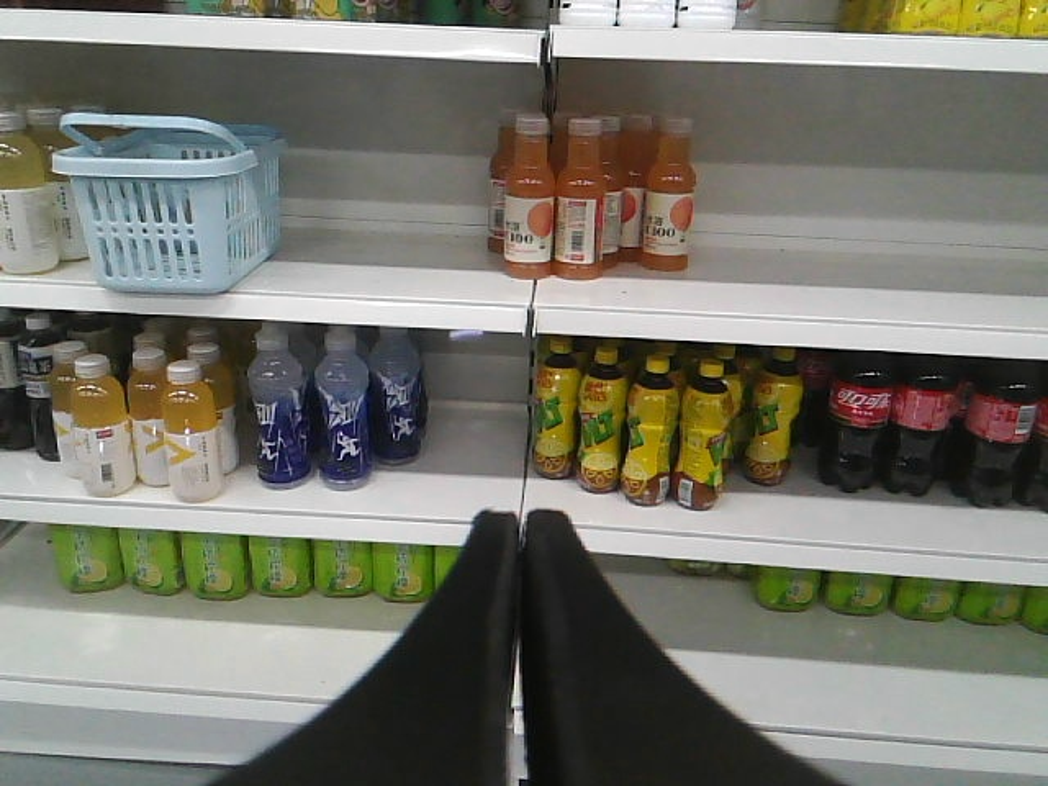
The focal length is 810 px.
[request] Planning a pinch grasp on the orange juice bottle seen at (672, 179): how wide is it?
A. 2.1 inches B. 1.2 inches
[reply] A
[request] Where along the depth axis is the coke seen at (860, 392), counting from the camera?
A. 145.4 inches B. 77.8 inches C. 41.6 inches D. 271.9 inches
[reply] C
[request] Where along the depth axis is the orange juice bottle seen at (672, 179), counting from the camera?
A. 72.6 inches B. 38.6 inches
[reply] B
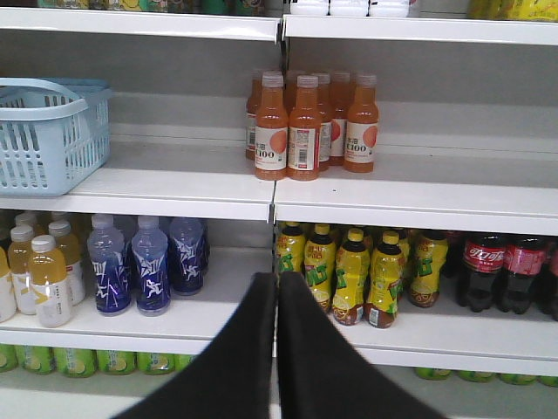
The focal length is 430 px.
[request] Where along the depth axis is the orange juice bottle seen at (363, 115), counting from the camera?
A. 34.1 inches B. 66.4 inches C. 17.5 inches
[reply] A
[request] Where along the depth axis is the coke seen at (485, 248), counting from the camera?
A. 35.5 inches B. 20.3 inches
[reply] A
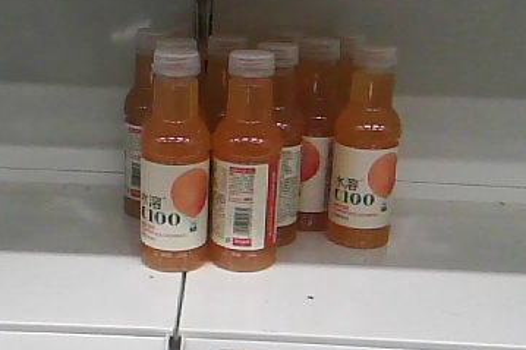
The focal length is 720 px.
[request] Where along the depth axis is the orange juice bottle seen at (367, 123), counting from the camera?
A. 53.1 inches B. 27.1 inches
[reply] B
